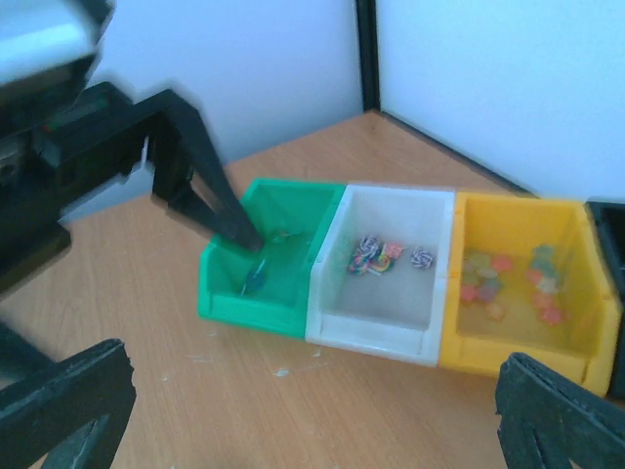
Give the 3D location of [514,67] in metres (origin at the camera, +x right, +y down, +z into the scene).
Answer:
(0.255, -0.210, 0.481)

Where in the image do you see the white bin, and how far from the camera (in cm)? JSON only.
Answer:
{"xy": [376, 333], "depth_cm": 34.2}

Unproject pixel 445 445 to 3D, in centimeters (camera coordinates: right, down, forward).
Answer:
(10.7, 17.0, 30.4)

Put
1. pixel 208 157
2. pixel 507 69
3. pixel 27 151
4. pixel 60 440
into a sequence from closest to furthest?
pixel 60 440 → pixel 27 151 → pixel 208 157 → pixel 507 69

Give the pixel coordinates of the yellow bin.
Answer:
[522,346]

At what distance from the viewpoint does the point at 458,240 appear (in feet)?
1.177

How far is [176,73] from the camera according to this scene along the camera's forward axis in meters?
0.622

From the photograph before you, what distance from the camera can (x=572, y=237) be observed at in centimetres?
36.4

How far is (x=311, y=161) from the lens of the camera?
0.649m

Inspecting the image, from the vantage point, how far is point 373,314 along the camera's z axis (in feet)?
1.323

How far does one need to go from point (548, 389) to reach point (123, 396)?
9.3cm

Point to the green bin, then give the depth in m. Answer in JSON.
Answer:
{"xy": [249, 308], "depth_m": 0.381}

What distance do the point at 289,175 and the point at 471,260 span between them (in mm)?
320

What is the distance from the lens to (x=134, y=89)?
60.8 centimetres

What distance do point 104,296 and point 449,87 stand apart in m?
0.584

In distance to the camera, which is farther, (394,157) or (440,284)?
(394,157)

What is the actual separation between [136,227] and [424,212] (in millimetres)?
423

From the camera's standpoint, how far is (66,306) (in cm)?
48.0

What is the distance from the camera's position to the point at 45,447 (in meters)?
0.066

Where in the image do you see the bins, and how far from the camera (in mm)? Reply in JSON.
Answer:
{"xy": [376, 308], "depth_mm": 408}

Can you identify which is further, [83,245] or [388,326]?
[83,245]
